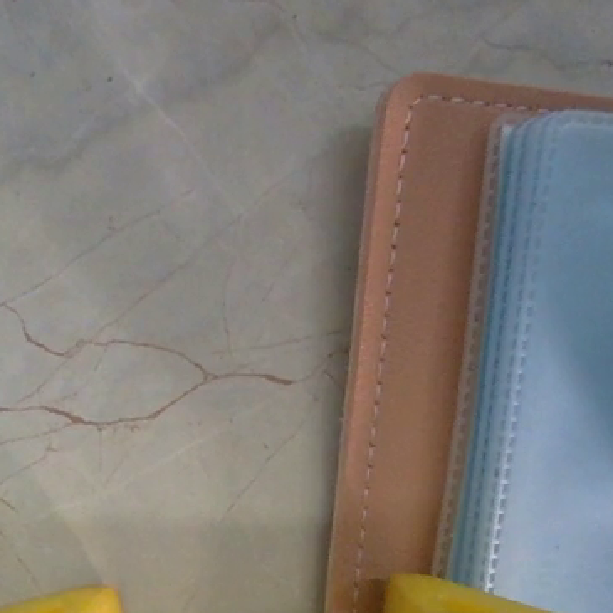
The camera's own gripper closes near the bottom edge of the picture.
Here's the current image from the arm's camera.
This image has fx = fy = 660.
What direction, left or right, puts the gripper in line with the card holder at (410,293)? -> right
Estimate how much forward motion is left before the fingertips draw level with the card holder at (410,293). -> about 1.6 cm
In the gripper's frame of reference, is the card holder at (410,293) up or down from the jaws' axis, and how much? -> up by 4.2 cm
